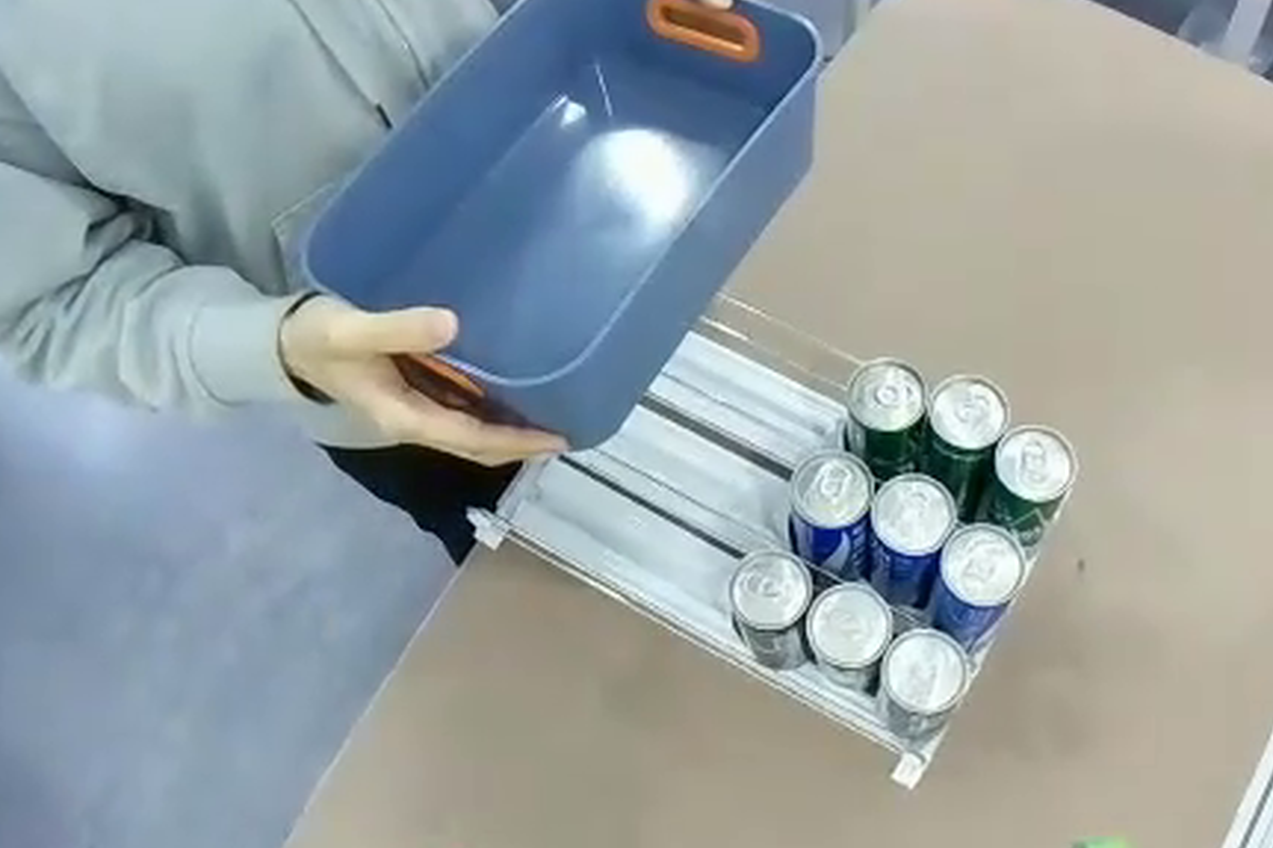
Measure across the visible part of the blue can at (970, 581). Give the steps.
Actual size: about 4.8 cm
Edges: (939, 563), (1008, 602)
Size in the image = sqrt((1008 - 939)^2 + (602 - 563)^2) = 79 px
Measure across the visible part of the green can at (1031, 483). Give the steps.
Actual size: about 5.0 cm
Edges: (993, 462), (1062, 501)
Size in the image = sqrt((1062 - 993)^2 + (501 - 462)^2) = 79 px
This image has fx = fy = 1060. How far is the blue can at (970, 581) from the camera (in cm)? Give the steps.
Distance = focal length * actual size / size in the image = 1060 * 4.8 / 79 = 64.4 cm
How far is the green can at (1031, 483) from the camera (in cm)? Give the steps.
Distance = focal length * actual size / size in the image = 1060 * 5.0 / 79 = 67.1 cm
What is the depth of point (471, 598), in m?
0.787
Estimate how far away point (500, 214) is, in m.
0.635
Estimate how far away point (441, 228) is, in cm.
62.7
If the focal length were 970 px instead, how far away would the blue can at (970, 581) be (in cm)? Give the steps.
Distance = focal length * actual size / size in the image = 970 * 4.8 / 79 = 58.9 cm
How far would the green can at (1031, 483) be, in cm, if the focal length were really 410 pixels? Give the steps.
Distance = focal length * actual size / size in the image = 410 * 5.0 / 79 = 25.9 cm
